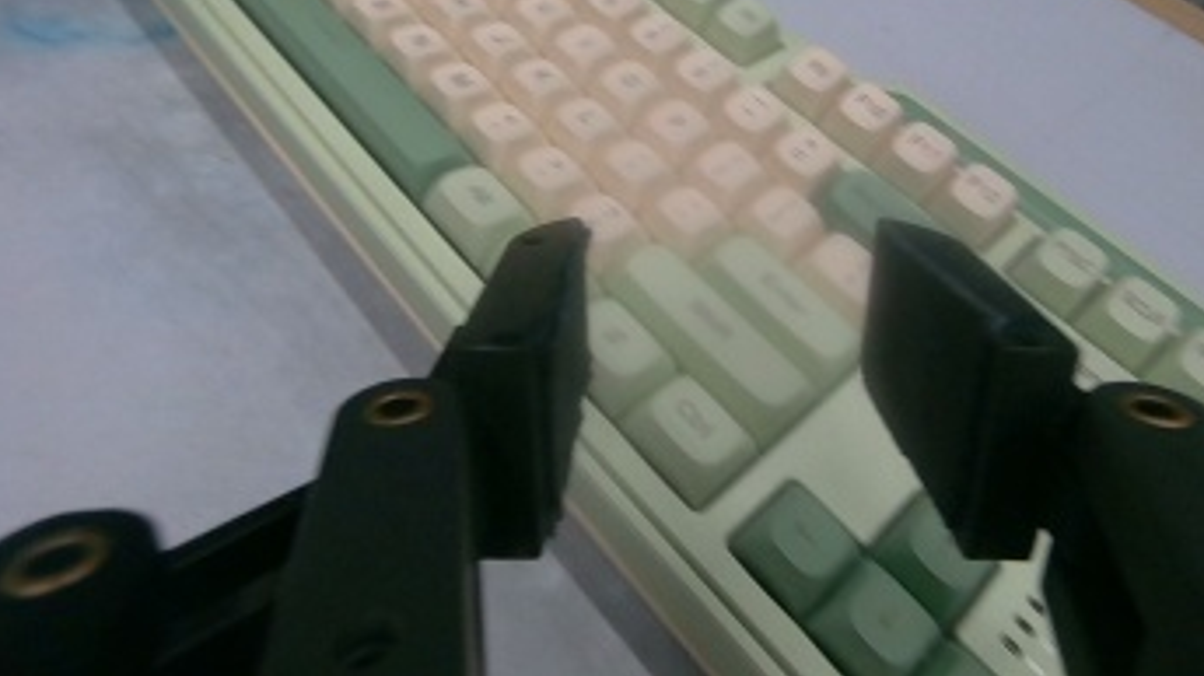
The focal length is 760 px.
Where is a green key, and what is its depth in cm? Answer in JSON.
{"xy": [796, 548], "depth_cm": 13.5}
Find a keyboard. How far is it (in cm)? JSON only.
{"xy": [502, 71], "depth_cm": 20.5}
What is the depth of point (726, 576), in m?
0.136
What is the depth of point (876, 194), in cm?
19.1
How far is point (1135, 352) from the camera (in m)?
0.176
